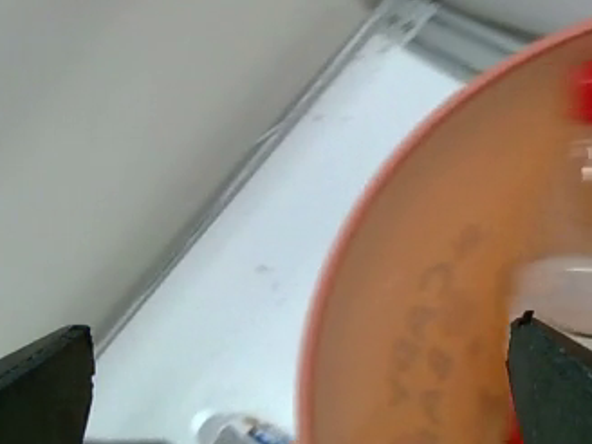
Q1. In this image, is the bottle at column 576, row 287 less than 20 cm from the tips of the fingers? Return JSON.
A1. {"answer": false}

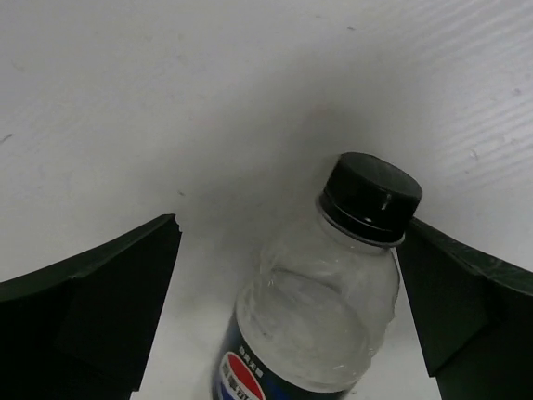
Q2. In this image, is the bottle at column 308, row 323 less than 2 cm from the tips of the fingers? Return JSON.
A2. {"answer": false}

